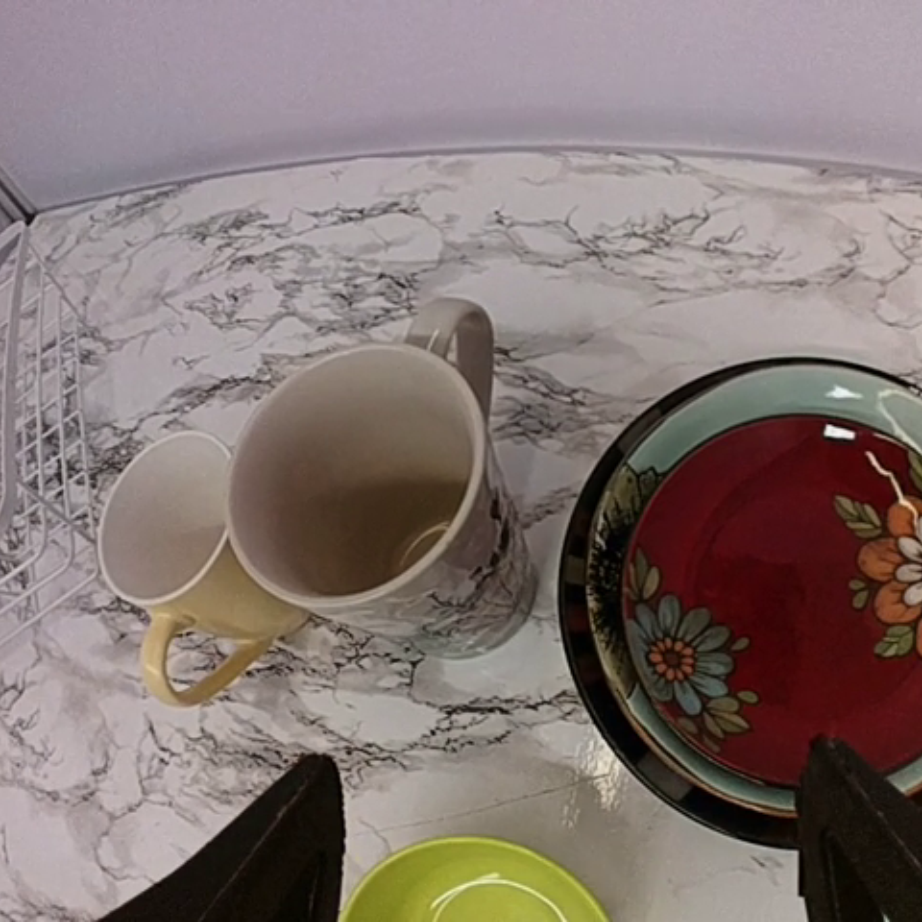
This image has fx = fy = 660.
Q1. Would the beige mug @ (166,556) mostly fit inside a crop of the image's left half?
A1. yes

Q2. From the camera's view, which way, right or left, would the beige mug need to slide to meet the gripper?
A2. right

